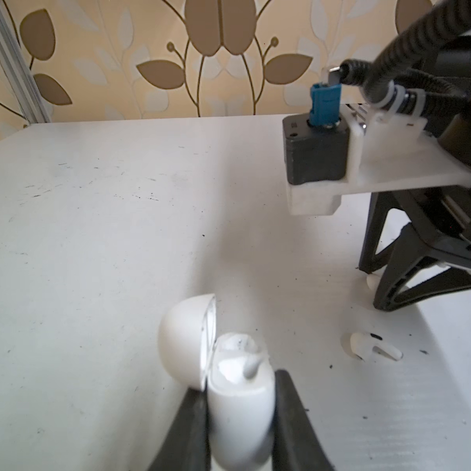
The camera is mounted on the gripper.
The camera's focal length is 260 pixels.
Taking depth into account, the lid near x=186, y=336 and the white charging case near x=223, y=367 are 14 mm apart.
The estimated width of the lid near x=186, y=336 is 18 mm.
